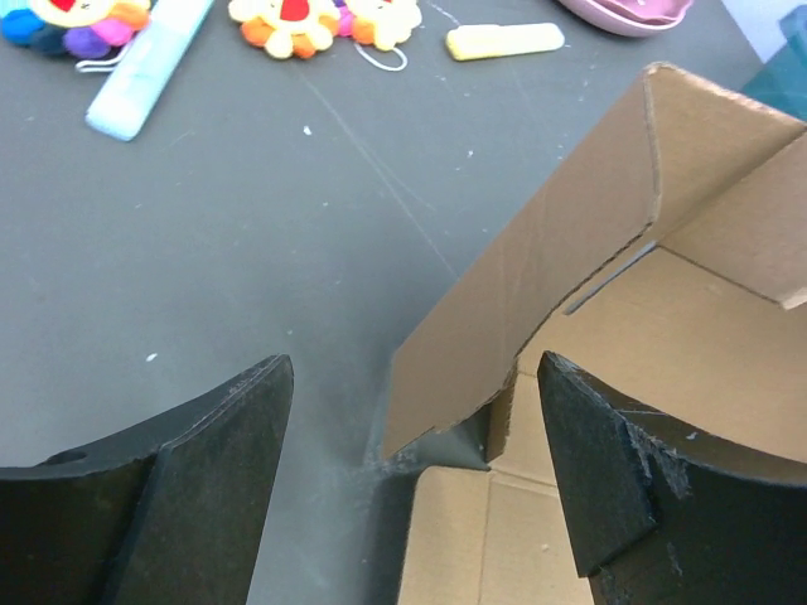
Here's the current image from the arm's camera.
To center on the matt brown cardboard paper box at <651, 265>, the arm must translate right.
Right now, the small colourful toy at <290, 28> is 255 mm from the gripper tips.
The along-axis distance from the fingertips to the matt brown cardboard paper box at <651, 265> works out to 67 mm.
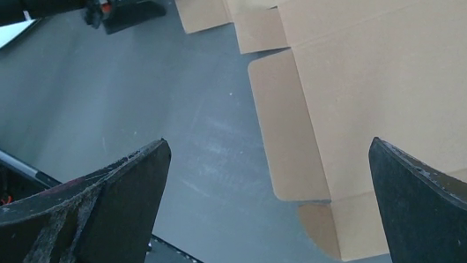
To center on the box at <411, 26>, the arm must translate right.
The along-axis distance from the fingertips to the box at <411, 26> works out to 225 mm.
